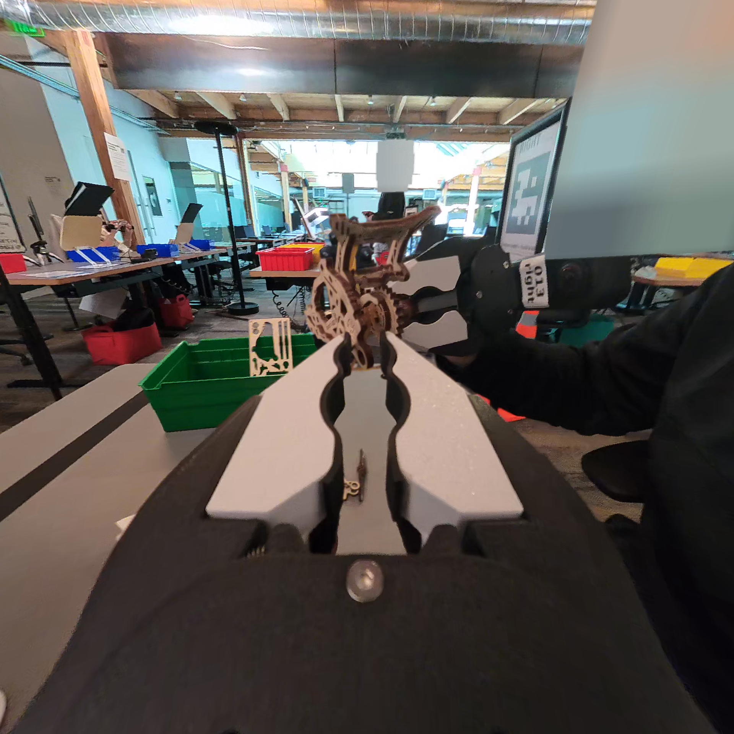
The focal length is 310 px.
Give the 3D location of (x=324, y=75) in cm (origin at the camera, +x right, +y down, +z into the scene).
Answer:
(-46.9, -321.1, 338.8)

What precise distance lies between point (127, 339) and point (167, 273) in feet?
3.212

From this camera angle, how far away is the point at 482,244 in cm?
24.7

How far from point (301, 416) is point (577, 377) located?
0.425 meters

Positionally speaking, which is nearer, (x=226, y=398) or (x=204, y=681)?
(x=204, y=681)

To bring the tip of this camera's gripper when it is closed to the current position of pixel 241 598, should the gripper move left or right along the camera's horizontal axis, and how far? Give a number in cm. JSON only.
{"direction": "left", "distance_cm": 1.9}

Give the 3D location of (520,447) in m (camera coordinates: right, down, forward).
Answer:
(0.038, 0.020, 0.077)

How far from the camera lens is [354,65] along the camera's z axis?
3.351 metres

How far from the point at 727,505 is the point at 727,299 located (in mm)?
177

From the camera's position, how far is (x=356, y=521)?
382mm

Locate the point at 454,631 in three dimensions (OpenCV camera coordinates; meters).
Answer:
(0.012, 0.038, 0.044)

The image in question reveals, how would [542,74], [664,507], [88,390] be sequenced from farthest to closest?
[542,74] → [88,390] → [664,507]

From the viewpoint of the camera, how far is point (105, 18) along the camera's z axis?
275.9 centimetres

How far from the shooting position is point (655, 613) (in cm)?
23.7

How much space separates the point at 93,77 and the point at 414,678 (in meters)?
5.266

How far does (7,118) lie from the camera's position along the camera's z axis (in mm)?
4681

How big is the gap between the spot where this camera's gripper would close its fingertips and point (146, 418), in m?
0.607

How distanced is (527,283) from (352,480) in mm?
337

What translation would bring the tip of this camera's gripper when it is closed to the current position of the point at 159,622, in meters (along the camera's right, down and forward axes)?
(-0.030, 0.053, -0.107)

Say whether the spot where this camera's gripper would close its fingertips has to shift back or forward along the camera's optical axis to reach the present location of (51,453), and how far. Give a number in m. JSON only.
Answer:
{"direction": "forward", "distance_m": 0.337}

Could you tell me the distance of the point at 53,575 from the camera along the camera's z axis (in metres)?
0.320

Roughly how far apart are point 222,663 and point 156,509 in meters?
0.035

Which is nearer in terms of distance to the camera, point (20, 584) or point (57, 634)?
point (57, 634)

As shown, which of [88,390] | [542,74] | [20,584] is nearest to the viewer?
[20,584]

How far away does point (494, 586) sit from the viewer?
0.159 feet

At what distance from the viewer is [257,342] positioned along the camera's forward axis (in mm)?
698

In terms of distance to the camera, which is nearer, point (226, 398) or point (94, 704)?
point (94, 704)
